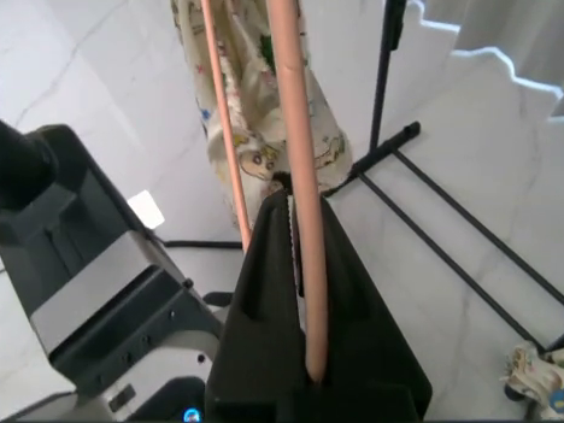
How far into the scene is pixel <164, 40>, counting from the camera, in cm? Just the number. 168
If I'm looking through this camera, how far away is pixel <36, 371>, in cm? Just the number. 107
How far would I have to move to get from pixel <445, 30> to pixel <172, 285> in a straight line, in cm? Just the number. 155
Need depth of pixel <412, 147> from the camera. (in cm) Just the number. 132
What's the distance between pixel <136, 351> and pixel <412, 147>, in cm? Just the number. 116
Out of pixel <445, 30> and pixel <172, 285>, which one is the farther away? pixel <445, 30>
